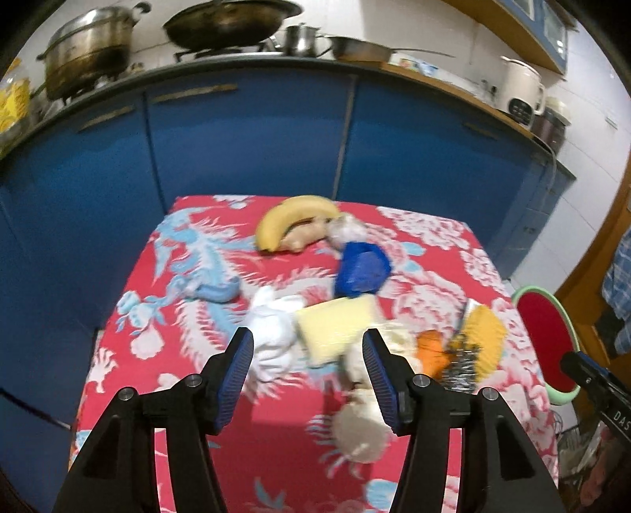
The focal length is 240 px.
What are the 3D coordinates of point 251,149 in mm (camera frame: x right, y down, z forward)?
(-110, -227, 409)

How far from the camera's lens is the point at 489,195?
0.60 metres

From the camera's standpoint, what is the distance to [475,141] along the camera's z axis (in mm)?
458

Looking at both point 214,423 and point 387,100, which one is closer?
point 214,423

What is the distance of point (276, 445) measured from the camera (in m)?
0.16

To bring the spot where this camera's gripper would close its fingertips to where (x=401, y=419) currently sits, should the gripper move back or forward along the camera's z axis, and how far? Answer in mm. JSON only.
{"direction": "back", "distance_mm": 67}

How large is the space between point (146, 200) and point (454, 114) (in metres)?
0.71

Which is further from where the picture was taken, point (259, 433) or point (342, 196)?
point (342, 196)

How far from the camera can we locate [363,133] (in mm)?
426

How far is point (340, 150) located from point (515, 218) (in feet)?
2.67

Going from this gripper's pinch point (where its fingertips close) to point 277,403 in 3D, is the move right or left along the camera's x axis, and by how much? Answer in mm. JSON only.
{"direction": "left", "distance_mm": 27}

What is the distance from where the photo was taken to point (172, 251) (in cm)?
29.4

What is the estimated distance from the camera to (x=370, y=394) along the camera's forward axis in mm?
158

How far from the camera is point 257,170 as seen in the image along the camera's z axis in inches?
17.48

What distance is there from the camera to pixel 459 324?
0.25 metres

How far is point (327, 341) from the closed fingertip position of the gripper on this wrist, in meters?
0.08

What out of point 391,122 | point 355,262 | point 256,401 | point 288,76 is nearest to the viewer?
point 256,401

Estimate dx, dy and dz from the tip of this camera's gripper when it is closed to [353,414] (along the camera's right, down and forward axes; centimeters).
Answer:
(3.2, 6.9, 2.1)

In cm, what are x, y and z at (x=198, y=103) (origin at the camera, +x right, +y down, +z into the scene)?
(-19.4, -28.9, 31.7)

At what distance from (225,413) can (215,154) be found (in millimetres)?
449

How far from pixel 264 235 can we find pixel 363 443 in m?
0.24

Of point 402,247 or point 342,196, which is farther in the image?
point 342,196

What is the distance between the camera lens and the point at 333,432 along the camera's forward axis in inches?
6.35

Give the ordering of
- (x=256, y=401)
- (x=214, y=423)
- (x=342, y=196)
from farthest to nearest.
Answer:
1. (x=342, y=196)
2. (x=256, y=401)
3. (x=214, y=423)

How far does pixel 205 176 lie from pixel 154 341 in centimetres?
34.3

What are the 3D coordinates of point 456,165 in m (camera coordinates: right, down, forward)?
(0.380, -0.274, 0.509)

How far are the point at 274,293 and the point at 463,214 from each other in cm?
69.1
